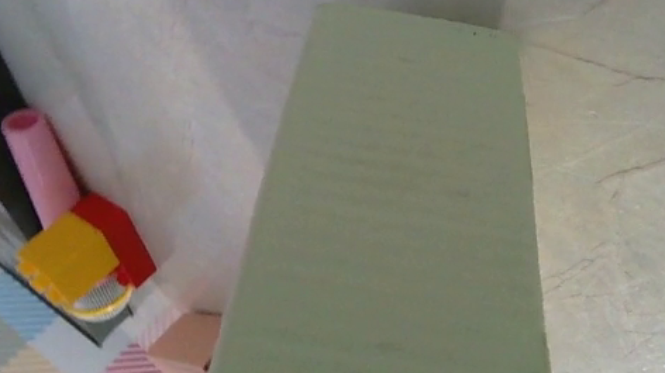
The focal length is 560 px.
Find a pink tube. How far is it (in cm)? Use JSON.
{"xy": [33, 142], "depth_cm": 30.0}
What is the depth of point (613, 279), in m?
0.141
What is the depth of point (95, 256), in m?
0.329
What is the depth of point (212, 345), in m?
0.327
